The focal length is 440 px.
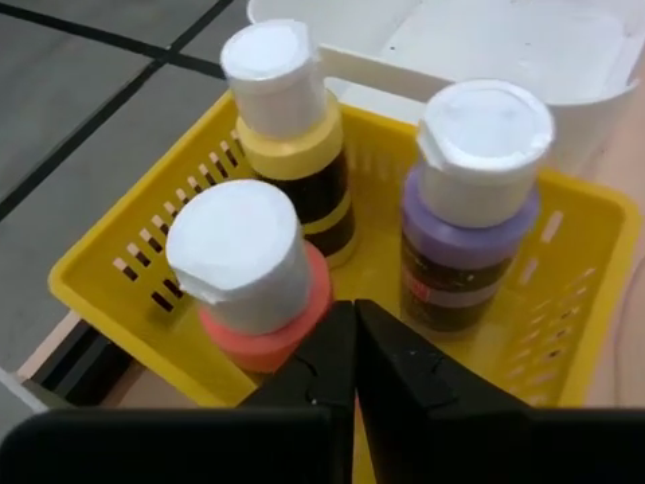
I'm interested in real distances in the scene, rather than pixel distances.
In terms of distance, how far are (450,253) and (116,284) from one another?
0.392 ft

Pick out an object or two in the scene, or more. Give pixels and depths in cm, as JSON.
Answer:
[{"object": "yellow basket", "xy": [113, 242], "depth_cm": 15.6}, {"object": "orange bottle", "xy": [247, 276], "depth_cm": 7.9}]

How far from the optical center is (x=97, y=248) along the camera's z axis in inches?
5.94

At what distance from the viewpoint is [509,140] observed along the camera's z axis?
8.6cm

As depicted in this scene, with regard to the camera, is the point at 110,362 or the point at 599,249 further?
the point at 110,362

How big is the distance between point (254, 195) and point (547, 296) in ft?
0.40

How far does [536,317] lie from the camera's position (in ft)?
0.52

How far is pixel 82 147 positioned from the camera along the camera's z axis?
1.60 metres

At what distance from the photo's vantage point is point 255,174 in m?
0.14

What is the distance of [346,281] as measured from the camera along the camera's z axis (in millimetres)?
185

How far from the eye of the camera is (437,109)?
0.305 ft

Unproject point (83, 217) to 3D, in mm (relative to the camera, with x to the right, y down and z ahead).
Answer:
(-783, -81, 1413)

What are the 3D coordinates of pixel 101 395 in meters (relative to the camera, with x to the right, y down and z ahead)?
(-0.089, 0.062, 0.173)

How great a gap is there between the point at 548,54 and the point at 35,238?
5.154 feet

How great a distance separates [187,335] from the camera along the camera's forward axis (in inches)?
7.10

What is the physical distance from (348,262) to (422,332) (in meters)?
0.04

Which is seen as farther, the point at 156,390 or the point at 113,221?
the point at 156,390

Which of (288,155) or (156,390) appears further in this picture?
(156,390)
